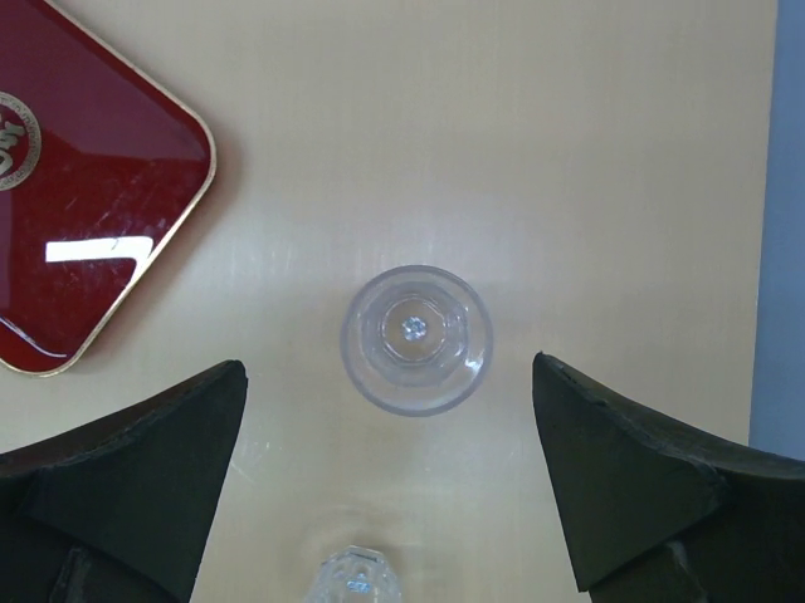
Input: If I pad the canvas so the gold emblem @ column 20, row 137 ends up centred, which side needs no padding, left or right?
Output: right
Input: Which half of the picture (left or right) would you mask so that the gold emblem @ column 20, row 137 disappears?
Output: left
